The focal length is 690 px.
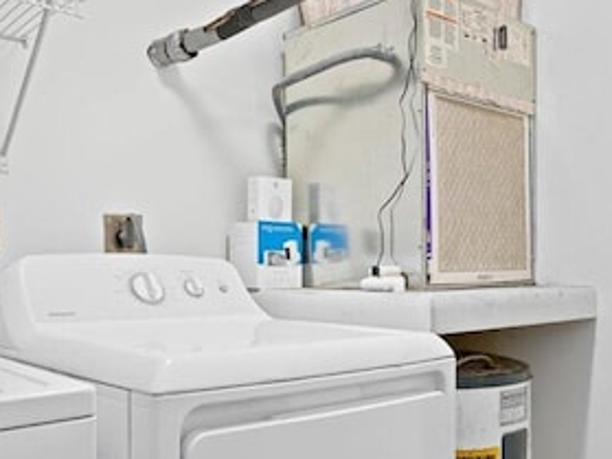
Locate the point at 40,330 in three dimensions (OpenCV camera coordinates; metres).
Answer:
(-0.52, 0.20, 1.28)

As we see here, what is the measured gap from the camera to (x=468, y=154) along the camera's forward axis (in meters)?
2.01

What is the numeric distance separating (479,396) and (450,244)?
1.35 ft

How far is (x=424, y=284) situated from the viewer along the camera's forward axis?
1839mm

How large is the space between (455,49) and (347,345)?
1.08 meters

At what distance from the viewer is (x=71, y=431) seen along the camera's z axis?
35.6 inches

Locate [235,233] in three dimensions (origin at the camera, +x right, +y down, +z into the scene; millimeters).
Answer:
(-212, 15, 2030)

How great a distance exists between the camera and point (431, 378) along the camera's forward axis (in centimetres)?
139

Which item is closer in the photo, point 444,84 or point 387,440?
point 387,440

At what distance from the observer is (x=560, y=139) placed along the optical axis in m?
2.22

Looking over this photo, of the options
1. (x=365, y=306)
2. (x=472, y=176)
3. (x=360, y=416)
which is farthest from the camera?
(x=472, y=176)

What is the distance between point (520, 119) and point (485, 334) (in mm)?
673

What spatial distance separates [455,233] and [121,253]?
89 cm

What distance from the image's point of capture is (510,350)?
227cm

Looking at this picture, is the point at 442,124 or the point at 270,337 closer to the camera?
the point at 270,337

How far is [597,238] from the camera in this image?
2.12 m

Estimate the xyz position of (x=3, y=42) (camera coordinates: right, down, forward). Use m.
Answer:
(-0.74, -0.45, 1.64)

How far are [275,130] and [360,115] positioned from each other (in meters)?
0.35

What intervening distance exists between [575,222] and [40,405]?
5.69 feet

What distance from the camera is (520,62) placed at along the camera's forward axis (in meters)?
2.21

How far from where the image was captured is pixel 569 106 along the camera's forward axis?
221 cm

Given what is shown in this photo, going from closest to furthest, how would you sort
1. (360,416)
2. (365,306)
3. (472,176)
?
(360,416) < (365,306) < (472,176)
